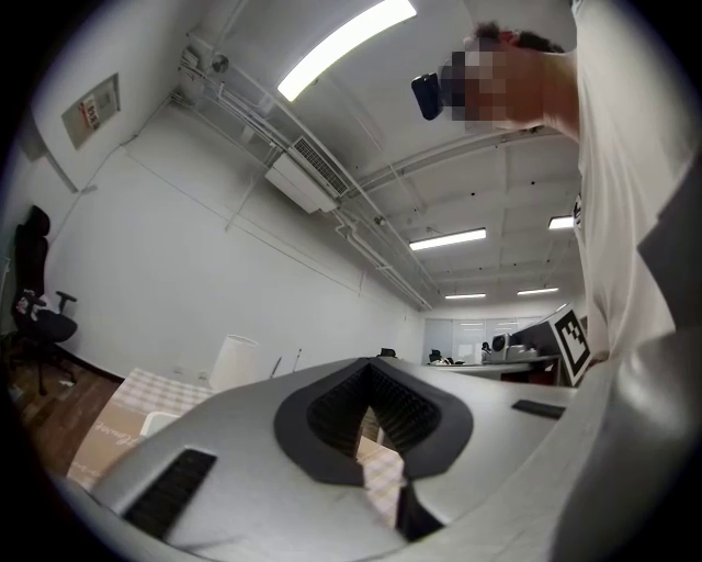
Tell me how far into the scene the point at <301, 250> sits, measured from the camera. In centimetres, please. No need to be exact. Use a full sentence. Along the camera's viewing axis, the point at <301, 250> is 233 centimetres out.
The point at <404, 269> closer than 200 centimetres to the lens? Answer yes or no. no
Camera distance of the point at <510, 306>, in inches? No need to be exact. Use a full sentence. Along the camera's viewing axis, the point at <510, 306> is 158 inches out.
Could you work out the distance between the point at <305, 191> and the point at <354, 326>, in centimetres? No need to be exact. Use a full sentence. Taking depth into account, the point at <305, 191> and the point at <354, 326> are 241 centimetres apart.
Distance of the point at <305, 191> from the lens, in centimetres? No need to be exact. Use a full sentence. The z-distance from the camera to the point at <305, 191> is 188 centimetres.
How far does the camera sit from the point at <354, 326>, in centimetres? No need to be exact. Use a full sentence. Seen from the camera, the point at <354, 326> lies at a depth of 307 centimetres.
